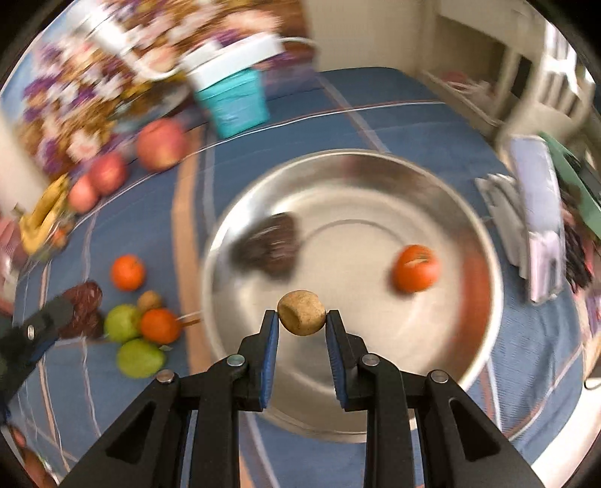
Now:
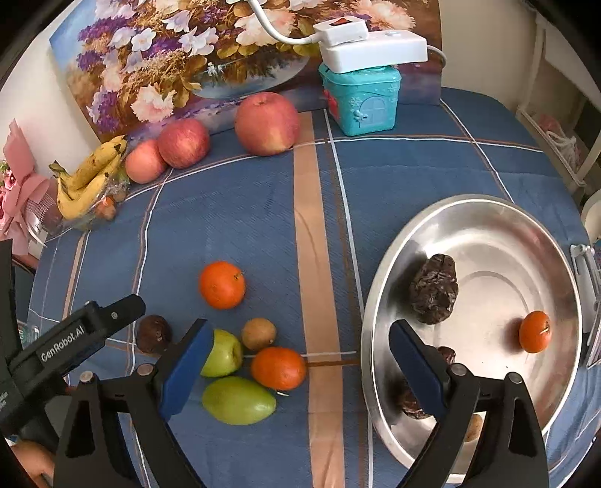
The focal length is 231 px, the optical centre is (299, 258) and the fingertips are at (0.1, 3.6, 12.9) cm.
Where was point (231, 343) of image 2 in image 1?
[130, 312]
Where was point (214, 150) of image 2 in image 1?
[132, 174]
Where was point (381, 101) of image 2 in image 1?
[245, 100]
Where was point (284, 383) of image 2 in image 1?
[158, 335]
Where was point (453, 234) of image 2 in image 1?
[298, 194]
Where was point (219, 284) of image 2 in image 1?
[121, 272]
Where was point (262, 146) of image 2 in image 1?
[155, 163]
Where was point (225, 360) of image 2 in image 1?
[125, 325]
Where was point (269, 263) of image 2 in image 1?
[158, 250]
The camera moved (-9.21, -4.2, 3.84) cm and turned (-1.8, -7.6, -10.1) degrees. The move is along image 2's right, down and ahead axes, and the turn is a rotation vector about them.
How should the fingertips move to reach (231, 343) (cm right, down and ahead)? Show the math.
Match in image 1: (130, 312)
Lens distortion: large, but it mostly cancels out here
Without the rotation = (130, 312) rotated by (1.8, 7.6, 10.1) degrees = (168, 275)
Parallax in y = 275 - 343 = -68 px
Pixels from centre = 275 - 258 = 17 px
Depth = (focal length × move down - pixels from centre × move ahead) / parallax = (231 × (-4.2) - 17 × 3.84) / (-68) = (-970.2 - 65.28) / (-68) = -1035.48 / (-68) = 15.2 cm
Right of the camera ≈ -4.8 cm
Down from the camera ≈ 6.1 cm
Offset = (right, down, depth) - fingertips = (-4.8, 6.1, 15.2) - (0.1, 3.6, 12.9) = (-4.9, 2.5, 2.3) cm
Between the fingers? no
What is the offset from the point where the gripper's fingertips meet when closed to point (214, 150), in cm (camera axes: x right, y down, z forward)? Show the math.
Match in image 1: (132, 174)
Lens distortion: too large to triangulate
Depth by eye ≈ 28.2 cm
Right of the camera ≈ -11.8 cm
Down from the camera ≈ -15.0 cm
Offset = (right, down, depth) - fingertips = (-11.8, -15.0, 28.2) - (0.1, 3.6, 12.9) = (-11.9, -18.6, 15.3) cm
Between the fingers? no
